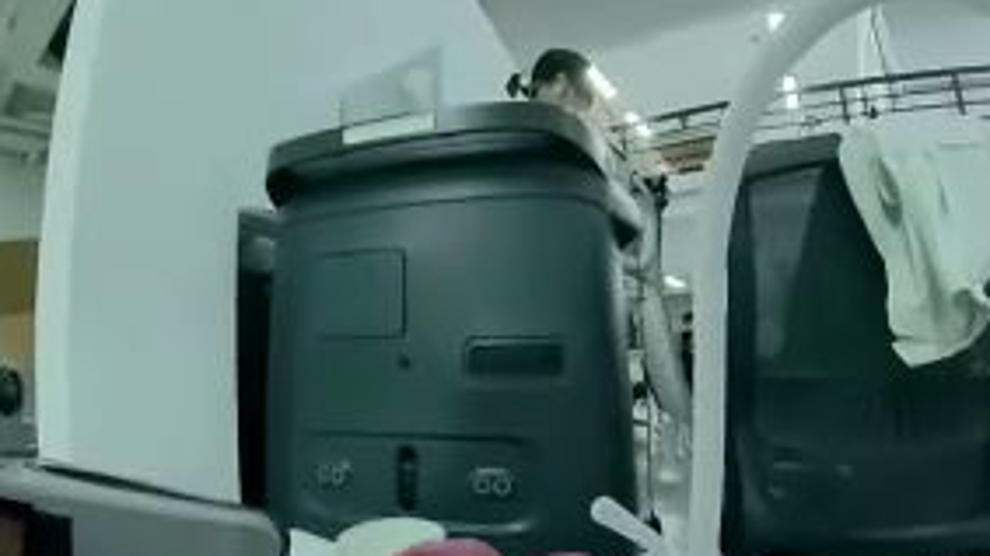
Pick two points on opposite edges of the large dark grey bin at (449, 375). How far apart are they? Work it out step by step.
Actual span ≈ 51.4 cm
Opposite edges: (272, 333), (625, 338)
Span in the image = √((625 − 272)² + (338 − 333)²) = 353 px
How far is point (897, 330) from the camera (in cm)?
51.6
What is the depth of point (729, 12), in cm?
480.5
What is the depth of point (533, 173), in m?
0.669
